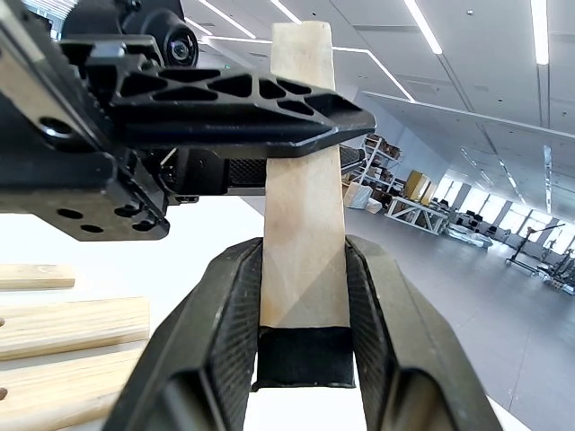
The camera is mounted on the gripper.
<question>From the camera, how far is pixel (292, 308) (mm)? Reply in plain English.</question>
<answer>Relative to the camera, pixel (292, 308) sits at a depth of 87 mm.</answer>
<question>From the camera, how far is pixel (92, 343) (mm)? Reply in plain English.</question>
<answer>Relative to the camera, pixel (92, 343) sits at a depth of 205 mm.</answer>
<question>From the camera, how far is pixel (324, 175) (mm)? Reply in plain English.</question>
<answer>Relative to the camera, pixel (324, 175) sits at a depth of 99 mm.</answer>
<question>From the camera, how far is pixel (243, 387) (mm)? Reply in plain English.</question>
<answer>Relative to the camera, pixel (243, 387) sits at a depth of 70 mm.</answer>
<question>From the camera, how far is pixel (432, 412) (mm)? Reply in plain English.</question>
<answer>Relative to the camera, pixel (432, 412) sits at a depth of 58 mm.</answer>
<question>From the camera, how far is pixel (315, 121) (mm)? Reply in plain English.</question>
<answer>Relative to the camera, pixel (315, 121) sits at a depth of 97 mm.</answer>
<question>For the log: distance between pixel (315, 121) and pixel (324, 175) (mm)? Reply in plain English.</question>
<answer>Going straight from pixel (315, 121) to pixel (324, 175) covers 19 mm.</answer>
